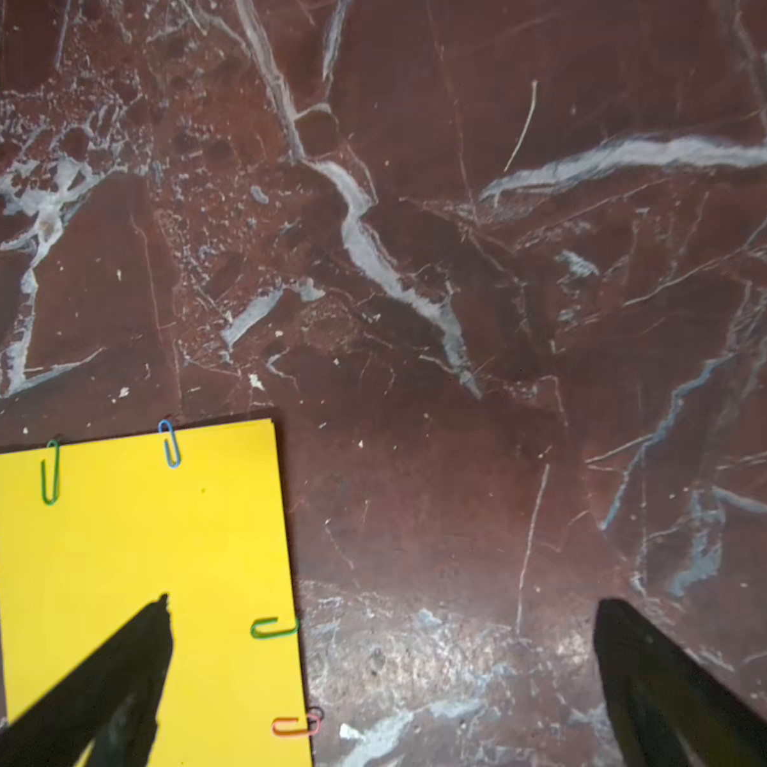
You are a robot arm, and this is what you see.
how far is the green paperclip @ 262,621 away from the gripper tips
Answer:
about 11.0 centimeters
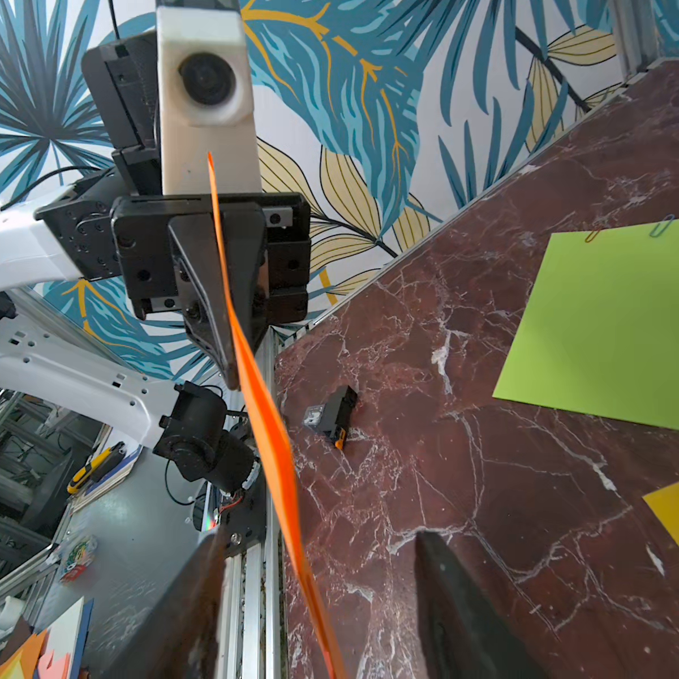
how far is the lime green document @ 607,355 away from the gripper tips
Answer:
about 34.9 centimeters
